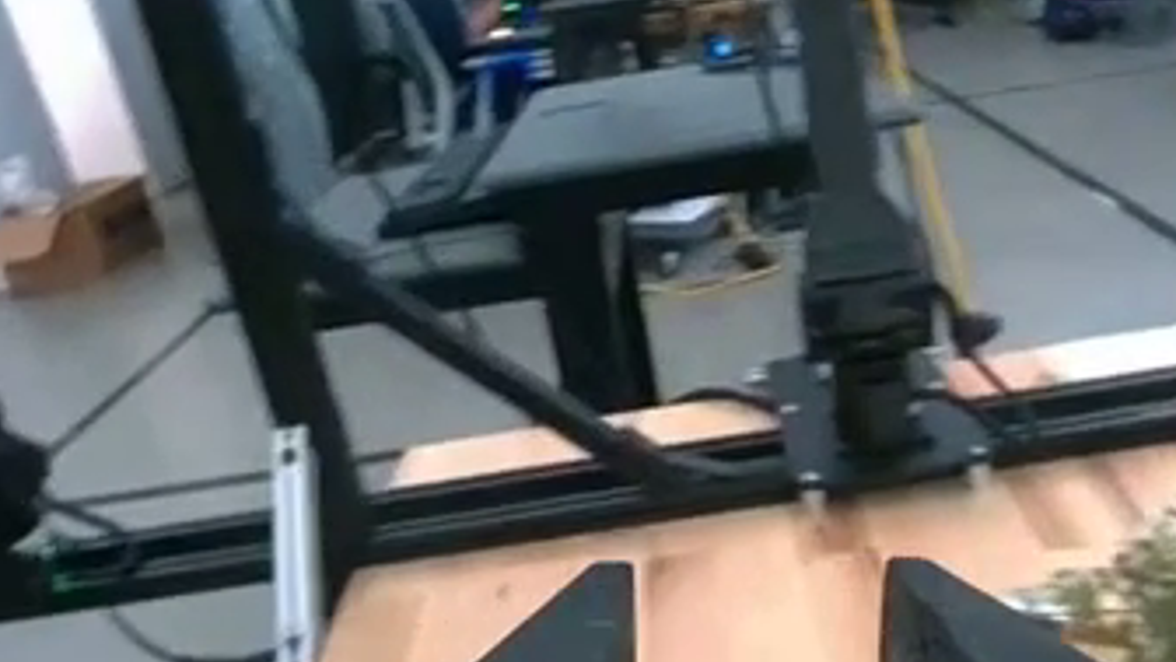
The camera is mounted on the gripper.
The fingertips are 0.312 m off the tabletop.
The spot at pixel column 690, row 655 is 0.000 m above the tabletop.
